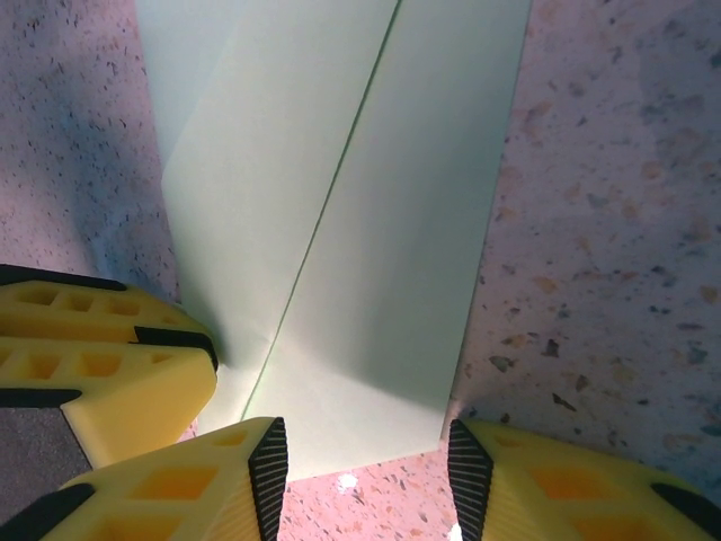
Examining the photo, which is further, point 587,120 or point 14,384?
point 14,384

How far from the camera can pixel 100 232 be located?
0.551 ft

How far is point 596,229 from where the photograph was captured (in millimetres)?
65

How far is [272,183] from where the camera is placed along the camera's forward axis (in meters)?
0.10

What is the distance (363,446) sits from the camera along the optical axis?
0.370 ft

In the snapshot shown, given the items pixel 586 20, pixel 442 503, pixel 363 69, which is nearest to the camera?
pixel 586 20

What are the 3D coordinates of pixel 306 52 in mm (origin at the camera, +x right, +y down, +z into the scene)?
(-11, -44, 86)

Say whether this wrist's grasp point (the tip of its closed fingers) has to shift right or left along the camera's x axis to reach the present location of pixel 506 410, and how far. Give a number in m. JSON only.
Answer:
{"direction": "right", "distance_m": 0.026}

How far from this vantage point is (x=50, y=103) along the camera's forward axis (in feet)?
0.53

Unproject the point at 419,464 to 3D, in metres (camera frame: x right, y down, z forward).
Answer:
(0.013, 0.044, 0.102)

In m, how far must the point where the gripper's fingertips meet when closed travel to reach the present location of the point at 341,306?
0.03

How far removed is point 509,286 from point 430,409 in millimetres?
35

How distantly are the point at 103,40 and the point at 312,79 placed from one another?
8.3 centimetres

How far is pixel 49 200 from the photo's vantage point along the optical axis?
0.623ft

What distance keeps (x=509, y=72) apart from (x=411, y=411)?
0.07 m

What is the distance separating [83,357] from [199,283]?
37 millimetres

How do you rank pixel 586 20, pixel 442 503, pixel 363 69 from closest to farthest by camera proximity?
pixel 586 20 < pixel 363 69 < pixel 442 503

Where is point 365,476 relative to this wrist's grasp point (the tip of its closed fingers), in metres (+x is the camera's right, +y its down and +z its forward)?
(0.000, 0.018, 0.023)

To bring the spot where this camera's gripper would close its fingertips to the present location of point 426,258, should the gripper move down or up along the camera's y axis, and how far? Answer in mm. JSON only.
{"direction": "up", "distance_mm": 38}

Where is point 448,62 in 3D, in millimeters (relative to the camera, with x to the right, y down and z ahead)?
(14, -34, 70)

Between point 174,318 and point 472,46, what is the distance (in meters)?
0.11

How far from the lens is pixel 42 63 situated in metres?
0.15

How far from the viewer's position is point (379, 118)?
81mm

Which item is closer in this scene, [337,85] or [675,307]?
[675,307]

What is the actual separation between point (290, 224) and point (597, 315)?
67 mm

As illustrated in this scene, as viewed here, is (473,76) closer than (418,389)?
Yes

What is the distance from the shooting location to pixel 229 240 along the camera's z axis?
12.0 centimetres
